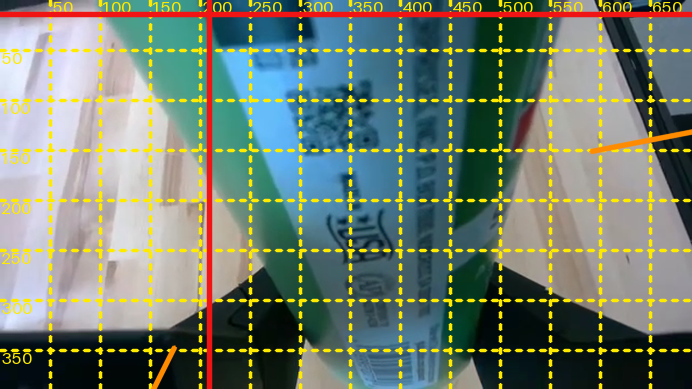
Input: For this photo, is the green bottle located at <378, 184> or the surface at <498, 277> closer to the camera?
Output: green bottle located at <378, 184>
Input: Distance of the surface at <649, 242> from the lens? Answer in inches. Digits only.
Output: 9.6
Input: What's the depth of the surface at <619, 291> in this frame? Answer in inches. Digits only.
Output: 9.3
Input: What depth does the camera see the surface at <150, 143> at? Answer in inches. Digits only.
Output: 13.0
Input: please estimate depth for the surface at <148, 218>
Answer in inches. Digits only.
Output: 12.1
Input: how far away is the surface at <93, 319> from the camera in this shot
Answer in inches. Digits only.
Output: 11.2
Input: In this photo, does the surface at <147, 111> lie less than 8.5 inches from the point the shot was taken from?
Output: No
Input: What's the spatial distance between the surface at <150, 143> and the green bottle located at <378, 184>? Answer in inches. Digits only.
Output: 13.8
